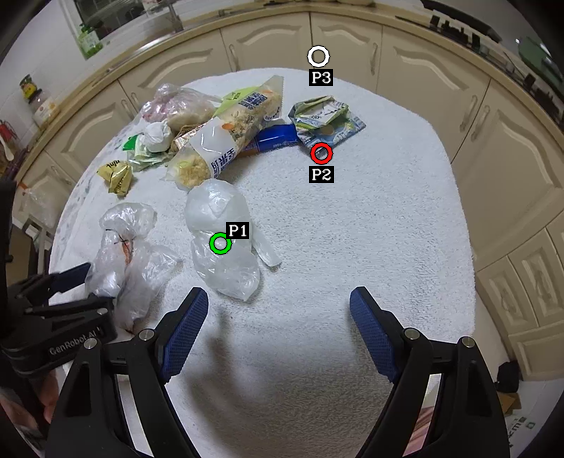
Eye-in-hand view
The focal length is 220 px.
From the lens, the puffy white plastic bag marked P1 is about 130 mm away.
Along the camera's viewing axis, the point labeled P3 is 770 mm out.
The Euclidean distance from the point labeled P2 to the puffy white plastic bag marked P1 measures 126 mm.
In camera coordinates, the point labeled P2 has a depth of 192 mm.
